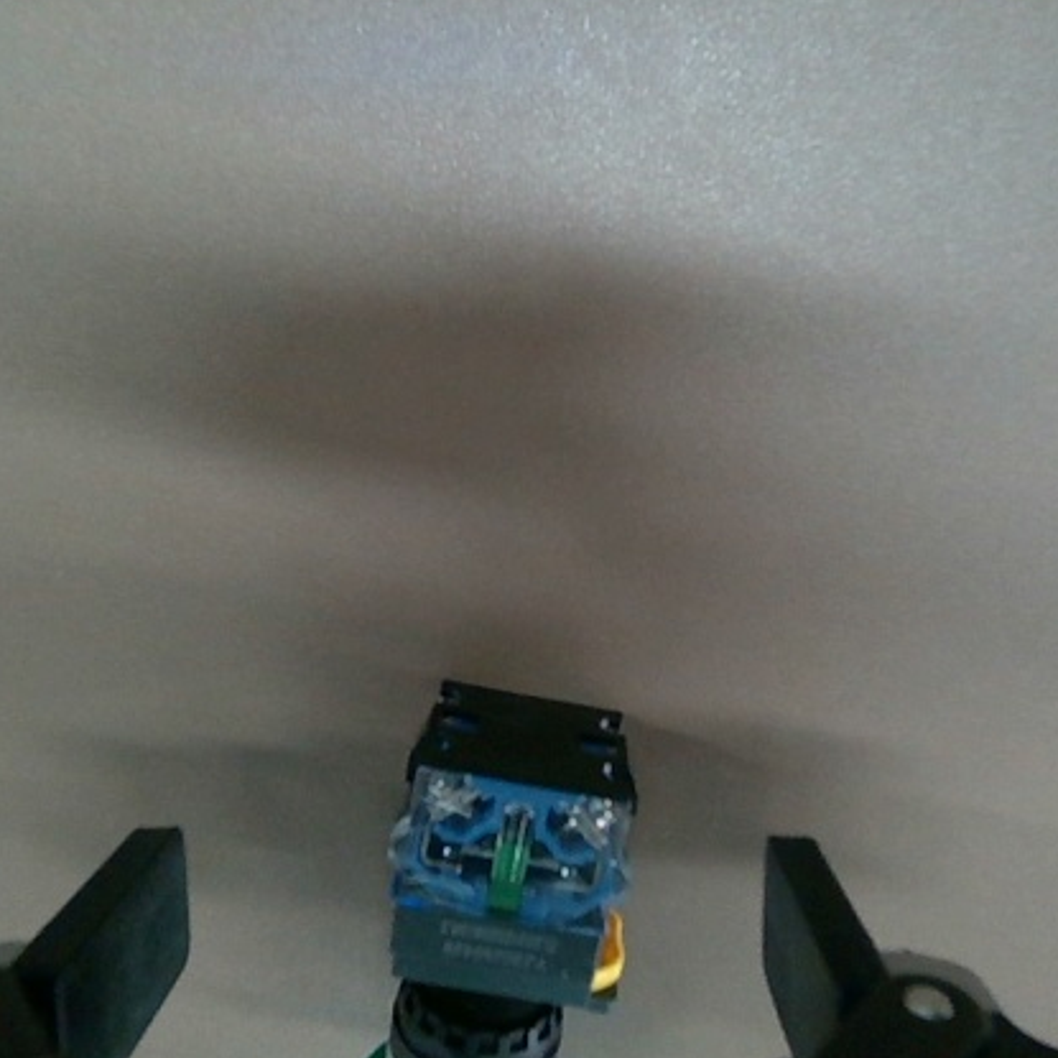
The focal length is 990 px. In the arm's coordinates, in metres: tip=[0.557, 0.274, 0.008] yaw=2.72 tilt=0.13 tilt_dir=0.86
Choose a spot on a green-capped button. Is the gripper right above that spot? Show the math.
Green-capped button: at (518, 870)
Spot straight below the gripper: (484, 860)
Offset right in the image ≈ 0.007 m
Offset up in the image ≈ 0.007 m
Image right, in the arm's axes = (cos(yaw), sin(yaw)) = (cos(2.72), sin(2.72)) = (-0.912, 0.409)
Image up, in the arm's axes = (-sin(yaw), cos(yaw)) = (-0.409, -0.912)
Move = offset right × image right + offset up × image up = 0.007 × (-0.912, 0.409) + 0.007 × (-0.409, -0.912) = (-0.009, -0.004) m
New position = tip + move = (0.557, 0.274) + (-0.009, -0.004) = (0.548, 0.270) m
Distance to move = √((-0.009)² + (-0.004)²) = 0.010 m
Lined up (within 0.02 m)? 0.010 < 0.02, so yes
